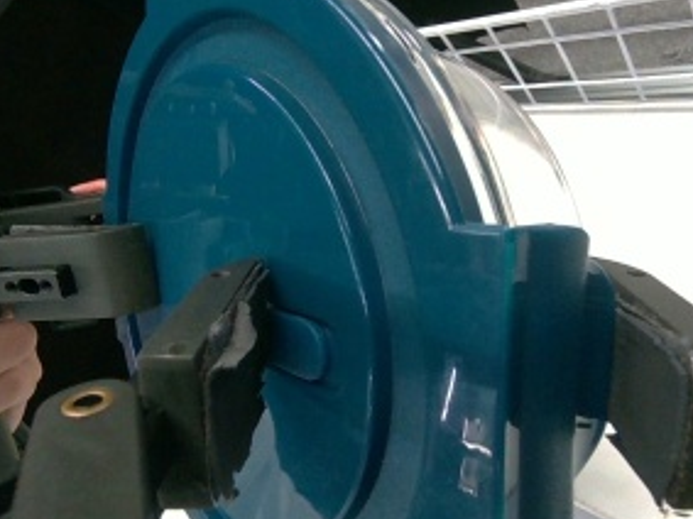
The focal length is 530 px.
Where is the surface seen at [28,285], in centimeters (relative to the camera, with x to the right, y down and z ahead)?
(-9.4, 0.8, 16.3)

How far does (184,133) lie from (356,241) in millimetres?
69

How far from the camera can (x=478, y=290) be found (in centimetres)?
6.5

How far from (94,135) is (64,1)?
232 millimetres

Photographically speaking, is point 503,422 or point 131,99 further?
point 131,99

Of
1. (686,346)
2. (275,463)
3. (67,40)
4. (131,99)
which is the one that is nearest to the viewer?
(686,346)

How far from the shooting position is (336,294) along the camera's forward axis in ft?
0.277

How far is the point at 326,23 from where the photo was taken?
8.1 centimetres

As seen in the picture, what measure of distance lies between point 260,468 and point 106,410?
2.56 inches

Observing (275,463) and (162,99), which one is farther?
(162,99)

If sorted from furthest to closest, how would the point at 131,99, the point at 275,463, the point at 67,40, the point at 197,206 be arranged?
the point at 67,40, the point at 131,99, the point at 197,206, the point at 275,463

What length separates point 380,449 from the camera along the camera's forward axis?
83 mm

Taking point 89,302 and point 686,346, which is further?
point 89,302

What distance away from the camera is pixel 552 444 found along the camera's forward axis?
0.225 feet

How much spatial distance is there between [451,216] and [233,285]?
39mm

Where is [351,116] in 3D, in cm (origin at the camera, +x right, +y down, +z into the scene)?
(0.1, -2.1, 8.0)

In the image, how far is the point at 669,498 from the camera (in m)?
0.066

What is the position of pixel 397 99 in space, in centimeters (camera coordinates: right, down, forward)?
(0.7, -2.2, 7.2)

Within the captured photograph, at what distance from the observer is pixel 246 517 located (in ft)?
0.440

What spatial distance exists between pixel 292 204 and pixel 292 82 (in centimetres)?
2.1

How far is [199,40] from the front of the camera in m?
0.119

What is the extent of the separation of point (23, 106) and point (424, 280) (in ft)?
3.536

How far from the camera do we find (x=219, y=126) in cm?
11.1
